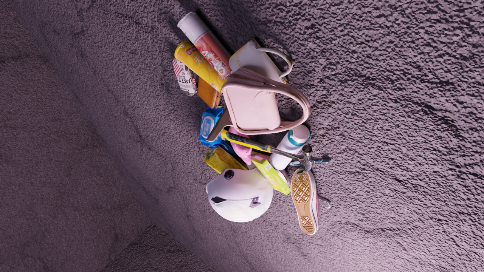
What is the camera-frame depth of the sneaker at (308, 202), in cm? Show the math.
Edges: (297, 169), (315, 232)
Physical size across the line of sight ≈ 23.0 cm
Size in pixels = √((315 − 297)² + (232 − 169)²) = 66 px
Focal length ≈ 350 px
Depth = focal length × physical size / size in pixels = 350 × 23.0 / 66 = 122.0 cm
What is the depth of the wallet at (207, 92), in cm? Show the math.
Edges: (199, 77), (217, 106)
Physical size across the line of sight ≈ 12.5 cm
Size in pixels = √((217 − 199)² + (106 − 77)²) = 34 px
Depth = focal length × physical size / size in pixels = 350 × 12.5 / 34 = 128.7 cm
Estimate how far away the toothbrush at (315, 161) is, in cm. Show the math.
Edges: (289, 163), (330, 160)
Physical size across the line of sight ≈ 13.5 cm
Size in pixels = √((330 − 289)² + (163 − 160)²) = 41 px
Depth = focal length × physical size / size in pixels = 350 × 13.5 / 41 = 115.2 cm
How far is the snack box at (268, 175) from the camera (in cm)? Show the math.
Edges: (256, 155), (288, 194)
Physical size across the line of sight ≈ 17.7 cm
Size in pixels = √((288 − 256)² + (194 − 155)²) = 50 px
Depth = focal length × physical size / size in pixels = 350 × 17.7 / 50 = 123.9 cm
